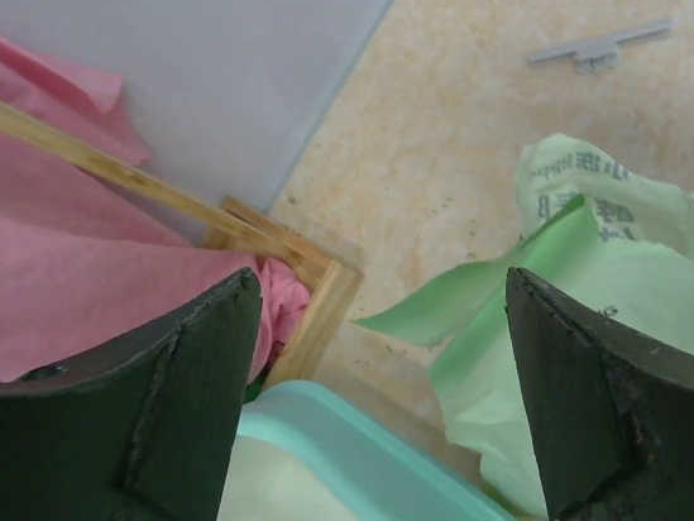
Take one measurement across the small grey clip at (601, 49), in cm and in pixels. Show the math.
Physical size: about 3.7 cm
Opposite edges: (598, 36), (606, 67)
Apparent size = sqrt((606 - 598)^2 + (67 - 36)^2) = 32 px
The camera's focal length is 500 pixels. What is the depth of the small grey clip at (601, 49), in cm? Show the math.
Depth = focal length * physical size / apparent size = 500 * 3.7 / 32 = 57.8 cm
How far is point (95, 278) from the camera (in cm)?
43.4
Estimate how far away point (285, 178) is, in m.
0.726
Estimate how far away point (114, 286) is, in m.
0.452
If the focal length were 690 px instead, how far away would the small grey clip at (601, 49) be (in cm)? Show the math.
Depth = focal length * physical size / apparent size = 690 * 3.7 / 32 = 79.8 cm
